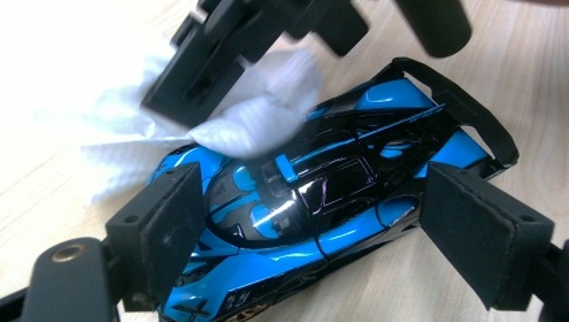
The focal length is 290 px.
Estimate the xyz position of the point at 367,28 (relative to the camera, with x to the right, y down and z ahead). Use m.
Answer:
(0.033, -0.052, 0.113)

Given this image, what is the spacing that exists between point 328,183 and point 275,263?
0.103ft

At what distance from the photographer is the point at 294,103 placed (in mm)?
110

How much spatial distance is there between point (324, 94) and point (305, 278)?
0.353 ft

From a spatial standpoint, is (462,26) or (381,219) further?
(462,26)

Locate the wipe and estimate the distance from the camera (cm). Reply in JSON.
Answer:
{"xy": [261, 113], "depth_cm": 10.4}

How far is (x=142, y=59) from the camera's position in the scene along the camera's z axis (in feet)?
0.341

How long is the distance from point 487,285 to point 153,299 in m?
0.072

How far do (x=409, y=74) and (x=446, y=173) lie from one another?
0.070 meters

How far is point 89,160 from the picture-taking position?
103 millimetres

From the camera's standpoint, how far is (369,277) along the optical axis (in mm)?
111

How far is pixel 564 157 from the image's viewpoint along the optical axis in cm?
14.5

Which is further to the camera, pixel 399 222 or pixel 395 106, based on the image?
pixel 395 106

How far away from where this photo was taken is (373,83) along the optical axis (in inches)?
5.19

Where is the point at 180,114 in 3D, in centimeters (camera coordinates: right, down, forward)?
(-3.9, -1.7, 10.9)

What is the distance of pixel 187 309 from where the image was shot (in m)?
0.080

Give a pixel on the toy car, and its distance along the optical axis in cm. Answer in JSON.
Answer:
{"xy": [316, 201], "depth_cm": 9.7}

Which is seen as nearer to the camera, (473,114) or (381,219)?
(381,219)

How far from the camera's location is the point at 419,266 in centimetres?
11.4
